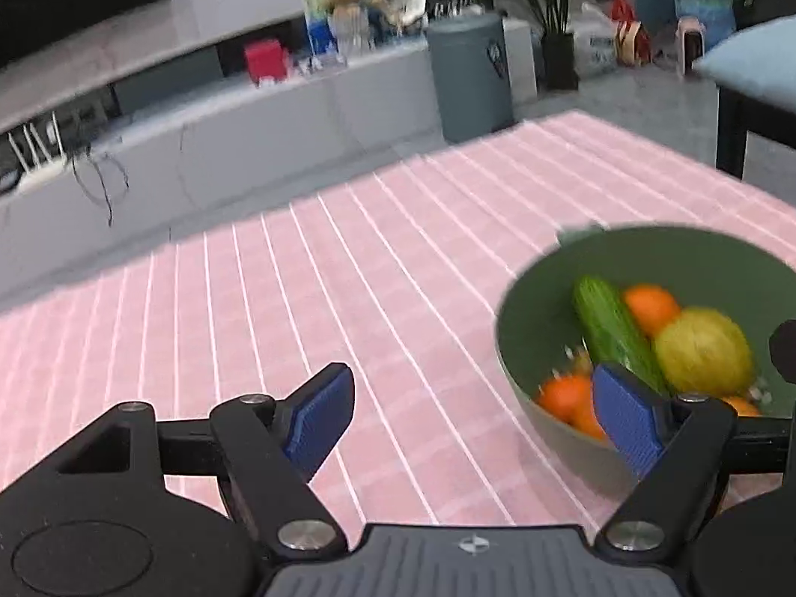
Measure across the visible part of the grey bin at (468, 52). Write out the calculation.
Real size ~ 23.6 cm
Edges: (434, 83), (508, 71)
Size in the image = sqrt((508 - 434)**2 + (83 - 71)**2) = 75 px
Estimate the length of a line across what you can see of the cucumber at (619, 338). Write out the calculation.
Real size ~ 3.3 cm
Edges: (591, 355), (638, 328)
Size in the image = sqrt((638 - 591)**2 + (355 - 328)**2) = 54 px
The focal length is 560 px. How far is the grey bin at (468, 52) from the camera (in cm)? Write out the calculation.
Distance = focal length * real size / size in the image = 560 * 23.6 / 75 = 176.2 cm
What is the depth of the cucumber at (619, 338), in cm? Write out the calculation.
Distance = focal length * real size / size in the image = 560 * 3.3 / 54 = 34.2 cm
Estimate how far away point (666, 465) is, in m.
0.078
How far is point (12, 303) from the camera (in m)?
1.388
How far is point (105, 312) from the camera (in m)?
0.524
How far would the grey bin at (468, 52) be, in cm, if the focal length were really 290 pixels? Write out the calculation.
Distance = focal length * real size / size in the image = 290 * 23.6 / 75 = 91.3 cm
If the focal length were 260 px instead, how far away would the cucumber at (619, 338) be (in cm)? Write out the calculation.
Distance = focal length * real size / size in the image = 260 * 3.3 / 54 = 15.9 cm
